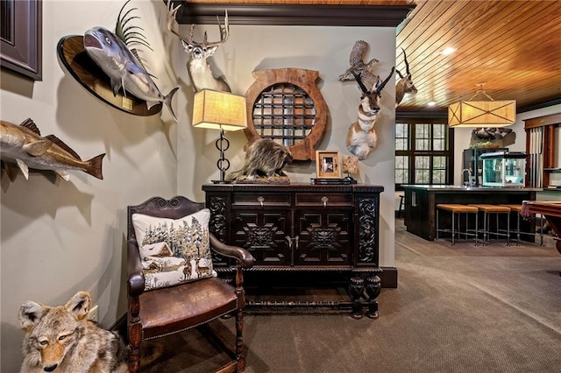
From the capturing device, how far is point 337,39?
280 centimetres

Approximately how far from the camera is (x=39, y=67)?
1.19m

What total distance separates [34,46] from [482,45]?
4.62 metres

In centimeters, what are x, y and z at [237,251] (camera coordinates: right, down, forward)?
(-25, 39, 171)

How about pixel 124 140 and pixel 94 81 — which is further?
pixel 124 140

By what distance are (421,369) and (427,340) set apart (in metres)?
0.35

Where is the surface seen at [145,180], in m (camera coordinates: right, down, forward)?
(-1.05, -0.04, 2.21)

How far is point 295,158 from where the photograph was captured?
2.76m

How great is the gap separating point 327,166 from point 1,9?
212cm

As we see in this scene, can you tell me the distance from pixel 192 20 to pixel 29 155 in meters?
2.27

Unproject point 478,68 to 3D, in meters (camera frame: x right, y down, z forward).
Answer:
(3.13, -1.87, 4.54)

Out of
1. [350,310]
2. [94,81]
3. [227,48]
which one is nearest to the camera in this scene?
[94,81]

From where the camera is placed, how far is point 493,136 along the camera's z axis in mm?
7637

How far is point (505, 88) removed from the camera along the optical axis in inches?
221

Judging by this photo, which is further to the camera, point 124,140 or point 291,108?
point 291,108

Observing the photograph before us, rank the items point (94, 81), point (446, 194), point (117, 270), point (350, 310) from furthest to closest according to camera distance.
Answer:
point (446, 194), point (350, 310), point (117, 270), point (94, 81)

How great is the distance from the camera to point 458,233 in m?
5.09

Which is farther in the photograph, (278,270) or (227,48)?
(227,48)

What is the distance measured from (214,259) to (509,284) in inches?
118

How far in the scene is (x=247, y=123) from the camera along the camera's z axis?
8.96 feet

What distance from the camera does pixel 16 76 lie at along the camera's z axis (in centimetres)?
110

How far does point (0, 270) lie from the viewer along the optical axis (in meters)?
1.08

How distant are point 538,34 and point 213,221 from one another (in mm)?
4313
